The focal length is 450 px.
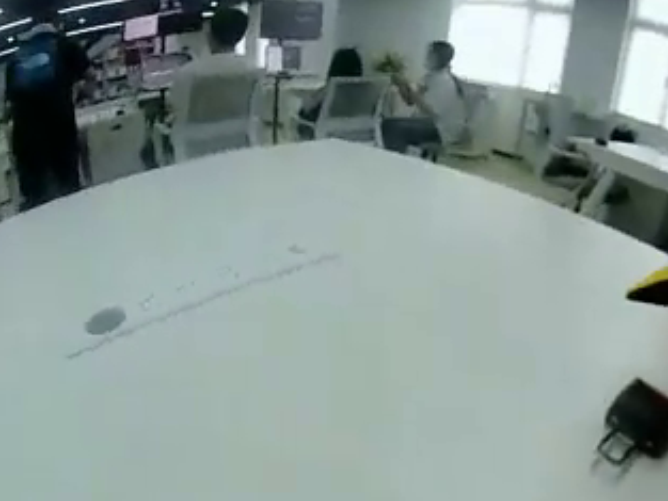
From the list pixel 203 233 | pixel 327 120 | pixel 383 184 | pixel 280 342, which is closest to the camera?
pixel 280 342

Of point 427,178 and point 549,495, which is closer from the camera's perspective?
point 549,495

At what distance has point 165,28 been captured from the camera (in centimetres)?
327.0

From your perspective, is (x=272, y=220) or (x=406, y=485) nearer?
(x=406, y=485)

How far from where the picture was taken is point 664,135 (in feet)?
11.143

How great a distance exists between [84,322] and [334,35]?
6.829 metres

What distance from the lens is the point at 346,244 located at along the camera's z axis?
518mm

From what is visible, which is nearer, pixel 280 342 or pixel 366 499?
pixel 366 499

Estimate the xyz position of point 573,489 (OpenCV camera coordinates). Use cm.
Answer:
(13.4, 13.2, 20.2)

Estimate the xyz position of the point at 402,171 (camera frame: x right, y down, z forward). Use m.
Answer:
(0.127, -0.156, 0.865)

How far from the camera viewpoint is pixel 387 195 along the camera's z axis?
2.328 ft

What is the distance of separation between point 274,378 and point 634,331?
33.7 cm

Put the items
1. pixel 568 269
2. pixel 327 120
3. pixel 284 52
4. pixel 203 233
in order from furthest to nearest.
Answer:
pixel 284 52, pixel 327 120, pixel 203 233, pixel 568 269

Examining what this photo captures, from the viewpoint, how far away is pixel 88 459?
22.9 cm

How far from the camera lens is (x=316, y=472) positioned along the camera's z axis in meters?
0.226

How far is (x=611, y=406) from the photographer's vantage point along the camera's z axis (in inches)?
9.60

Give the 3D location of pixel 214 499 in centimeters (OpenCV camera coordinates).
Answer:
(-6.9, 12.6, 20.8)

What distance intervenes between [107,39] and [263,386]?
427.5 cm

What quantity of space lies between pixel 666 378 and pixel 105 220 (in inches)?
28.80

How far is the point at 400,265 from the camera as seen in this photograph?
0.469 m

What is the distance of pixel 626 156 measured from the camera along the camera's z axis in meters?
1.798

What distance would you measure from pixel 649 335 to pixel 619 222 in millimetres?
2201

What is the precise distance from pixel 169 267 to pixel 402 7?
6.156 metres
